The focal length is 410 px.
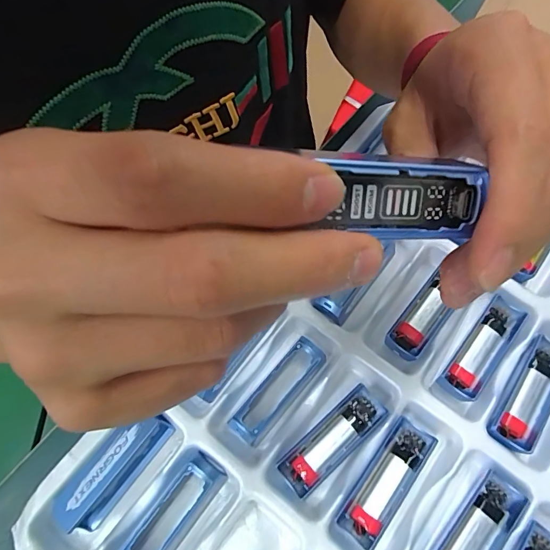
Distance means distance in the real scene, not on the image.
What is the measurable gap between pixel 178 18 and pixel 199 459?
0.26 meters

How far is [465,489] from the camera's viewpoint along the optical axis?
26.0 cm

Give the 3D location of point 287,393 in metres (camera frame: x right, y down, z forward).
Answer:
(0.010, 0.087, 0.298)

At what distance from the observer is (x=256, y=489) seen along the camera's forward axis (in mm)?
260

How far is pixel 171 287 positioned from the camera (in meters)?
0.08

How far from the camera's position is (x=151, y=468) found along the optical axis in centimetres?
28.5

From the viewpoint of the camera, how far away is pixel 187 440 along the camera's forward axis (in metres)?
0.27

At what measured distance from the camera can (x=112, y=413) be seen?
11.3 centimetres

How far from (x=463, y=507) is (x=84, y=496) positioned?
238 mm

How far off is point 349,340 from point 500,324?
0.376ft

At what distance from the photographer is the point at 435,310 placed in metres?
0.30

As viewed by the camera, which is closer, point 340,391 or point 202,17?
point 202,17

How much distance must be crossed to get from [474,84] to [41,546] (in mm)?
328

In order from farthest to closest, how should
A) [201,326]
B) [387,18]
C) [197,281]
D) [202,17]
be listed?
1. [387,18]
2. [202,17]
3. [201,326]
4. [197,281]

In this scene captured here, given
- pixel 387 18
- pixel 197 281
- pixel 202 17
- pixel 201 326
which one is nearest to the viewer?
pixel 197 281

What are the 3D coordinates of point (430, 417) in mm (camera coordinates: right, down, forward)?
(108, 98, 274)

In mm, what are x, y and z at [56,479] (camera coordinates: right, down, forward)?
(-138, 131, 267)

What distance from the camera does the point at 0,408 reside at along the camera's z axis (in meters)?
0.50

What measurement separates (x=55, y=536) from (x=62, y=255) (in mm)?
255

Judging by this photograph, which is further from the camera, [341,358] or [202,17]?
[341,358]

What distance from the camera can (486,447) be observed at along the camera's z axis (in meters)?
0.26

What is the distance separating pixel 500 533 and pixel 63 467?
27.8 cm
